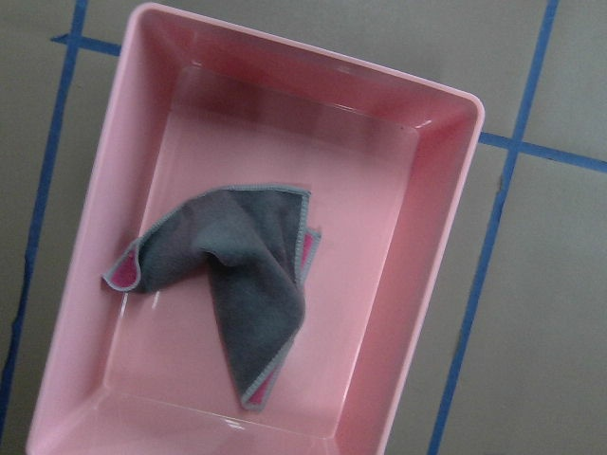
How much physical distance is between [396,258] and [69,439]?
0.295 metres

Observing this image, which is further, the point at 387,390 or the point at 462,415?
the point at 462,415

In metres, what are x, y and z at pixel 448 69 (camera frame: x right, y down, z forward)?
(0.129, -0.141, 0.396)

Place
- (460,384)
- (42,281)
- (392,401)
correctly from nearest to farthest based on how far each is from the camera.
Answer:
(392,401), (42,281), (460,384)

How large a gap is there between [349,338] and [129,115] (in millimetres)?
269

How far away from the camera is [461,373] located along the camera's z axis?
421mm

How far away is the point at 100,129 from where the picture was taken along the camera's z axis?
1.257 ft

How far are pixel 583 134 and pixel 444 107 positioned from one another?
0.178 meters

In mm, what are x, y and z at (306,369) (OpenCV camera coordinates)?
(2, 135, 413)

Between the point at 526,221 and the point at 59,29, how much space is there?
1.483 feet

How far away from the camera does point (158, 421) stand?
385 mm

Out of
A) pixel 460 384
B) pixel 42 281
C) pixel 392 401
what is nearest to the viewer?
pixel 392 401

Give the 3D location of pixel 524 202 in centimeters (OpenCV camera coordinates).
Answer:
(20.6, -2.2, 41.1)

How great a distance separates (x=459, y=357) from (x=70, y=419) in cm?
34.2

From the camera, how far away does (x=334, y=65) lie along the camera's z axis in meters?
0.309

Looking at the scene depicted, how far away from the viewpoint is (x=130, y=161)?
33.4 centimetres

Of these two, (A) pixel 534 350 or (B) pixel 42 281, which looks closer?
(B) pixel 42 281

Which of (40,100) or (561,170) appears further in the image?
(561,170)

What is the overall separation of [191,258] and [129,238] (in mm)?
62

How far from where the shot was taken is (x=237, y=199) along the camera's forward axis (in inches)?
15.27

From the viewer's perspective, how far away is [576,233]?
41.6 cm

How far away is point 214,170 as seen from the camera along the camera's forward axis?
0.394m

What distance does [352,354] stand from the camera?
16.29 inches
